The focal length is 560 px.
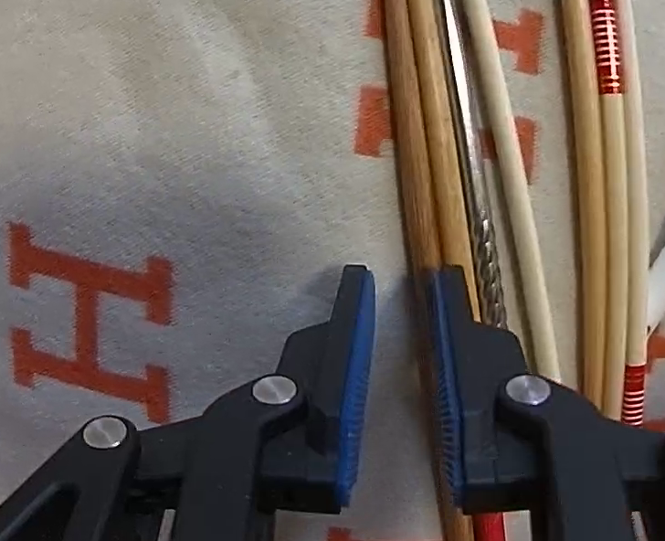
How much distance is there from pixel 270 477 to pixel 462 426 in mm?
28

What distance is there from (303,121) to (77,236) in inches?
2.39

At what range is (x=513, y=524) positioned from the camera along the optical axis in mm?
150

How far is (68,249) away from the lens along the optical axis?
12.5 centimetres

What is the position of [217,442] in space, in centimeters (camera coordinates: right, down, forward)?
(-1.6, 2.5, 7.6)

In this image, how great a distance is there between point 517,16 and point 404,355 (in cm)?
8.7

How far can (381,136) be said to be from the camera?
0.124 metres

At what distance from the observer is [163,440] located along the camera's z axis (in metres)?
0.081

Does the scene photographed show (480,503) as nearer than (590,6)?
Yes

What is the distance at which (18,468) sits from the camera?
0.137 meters

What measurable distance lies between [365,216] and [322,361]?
44 millimetres

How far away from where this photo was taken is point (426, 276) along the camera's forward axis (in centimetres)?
12.4

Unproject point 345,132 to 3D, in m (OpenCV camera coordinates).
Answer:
(0.003, -0.031, 0.123)

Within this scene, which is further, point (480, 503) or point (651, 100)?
point (651, 100)

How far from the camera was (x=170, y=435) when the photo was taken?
8.2cm

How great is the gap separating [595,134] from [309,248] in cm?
7.3

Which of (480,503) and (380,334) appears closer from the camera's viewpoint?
(480,503)

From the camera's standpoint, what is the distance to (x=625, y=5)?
118 mm

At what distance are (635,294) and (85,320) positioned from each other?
0.447ft

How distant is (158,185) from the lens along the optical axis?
0.123 meters

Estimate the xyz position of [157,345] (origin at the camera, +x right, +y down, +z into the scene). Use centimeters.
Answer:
(-4.2, 2.0, 13.1)
